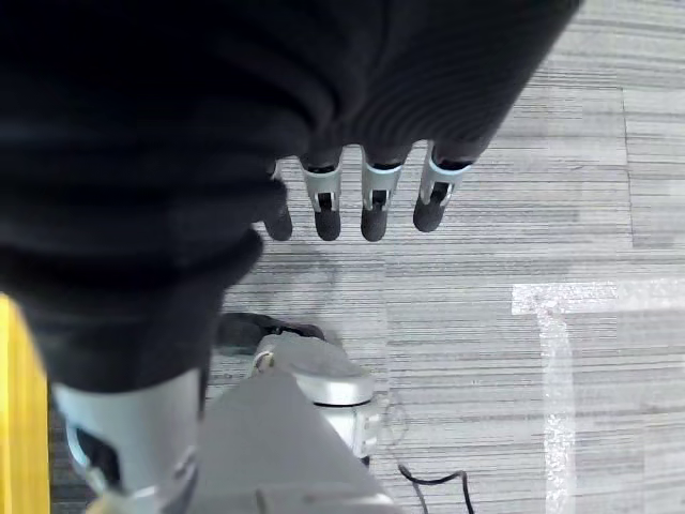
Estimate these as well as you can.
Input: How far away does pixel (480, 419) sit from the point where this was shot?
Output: around 56.3 centimeters
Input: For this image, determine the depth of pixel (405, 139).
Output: around 9.6 centimeters
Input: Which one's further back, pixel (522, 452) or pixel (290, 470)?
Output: pixel (522, 452)
